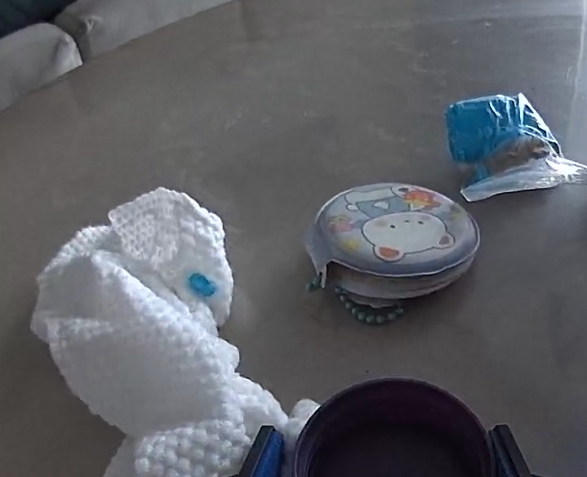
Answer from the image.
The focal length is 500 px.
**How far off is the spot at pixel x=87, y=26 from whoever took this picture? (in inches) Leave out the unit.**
39.4

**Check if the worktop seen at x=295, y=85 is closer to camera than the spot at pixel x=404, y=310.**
no

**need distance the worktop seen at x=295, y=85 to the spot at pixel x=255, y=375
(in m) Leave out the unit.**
0.210

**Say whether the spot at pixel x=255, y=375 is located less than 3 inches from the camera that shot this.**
no

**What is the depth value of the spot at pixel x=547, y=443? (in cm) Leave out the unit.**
11.0

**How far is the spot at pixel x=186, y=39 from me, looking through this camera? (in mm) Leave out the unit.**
459

